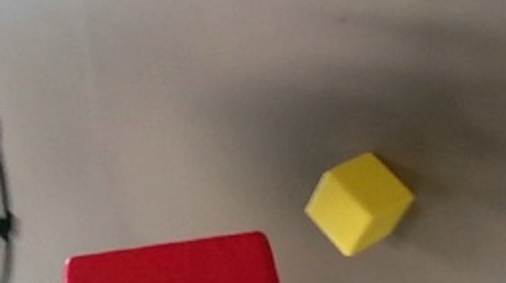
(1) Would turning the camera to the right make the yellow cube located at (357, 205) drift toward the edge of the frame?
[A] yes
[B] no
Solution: B
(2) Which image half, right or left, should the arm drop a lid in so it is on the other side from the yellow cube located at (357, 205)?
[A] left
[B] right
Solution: A
